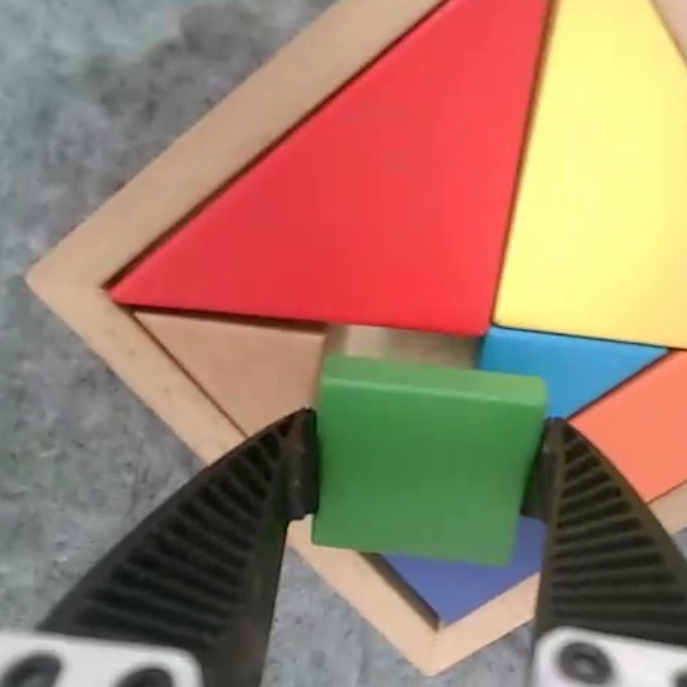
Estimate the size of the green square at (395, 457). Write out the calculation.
Physical size ≈ 3.7 cm
Edge pixels: (320, 449), (527, 473)
Apparent size = sqrt((527 - 320)^2 + (473 - 449)^2) = 208 px
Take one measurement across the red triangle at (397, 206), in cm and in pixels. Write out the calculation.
Physical size ≈ 4.8 cm
Edge pixels: (317, 112), (490, 316)
Apparent size = sqrt((490 - 317)^2 + (316 - 112)^2) = 267 px
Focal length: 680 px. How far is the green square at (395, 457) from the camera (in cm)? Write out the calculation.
Depth = focal length * physical size / apparent size = 680 * 3.7 / 208 = 12.1 cm
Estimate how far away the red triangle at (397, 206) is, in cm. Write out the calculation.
Depth = focal length * physical size / apparent size = 680 * 4.8 / 267 = 12.2 cm
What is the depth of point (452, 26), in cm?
11.0
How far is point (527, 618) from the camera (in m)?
0.15
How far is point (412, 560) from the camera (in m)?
0.15
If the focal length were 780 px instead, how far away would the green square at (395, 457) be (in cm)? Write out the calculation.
Depth = focal length * physical size / apparent size = 780 * 3.7 / 208 = 13.9 cm
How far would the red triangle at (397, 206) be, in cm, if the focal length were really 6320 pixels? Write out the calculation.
Depth = focal length * physical size / apparent size = 6320 * 4.8 / 267 = 113.6 cm
